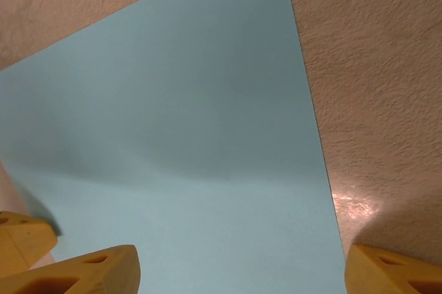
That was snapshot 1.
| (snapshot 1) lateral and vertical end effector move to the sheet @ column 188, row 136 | left by 0.7 in; up by 1.2 in |
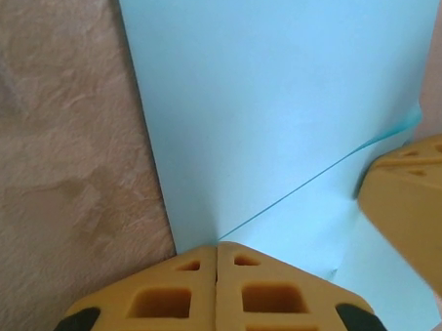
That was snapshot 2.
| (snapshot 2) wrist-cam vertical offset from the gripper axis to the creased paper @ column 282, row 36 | up by 2.1 in |
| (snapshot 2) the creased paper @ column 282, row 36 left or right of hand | right |
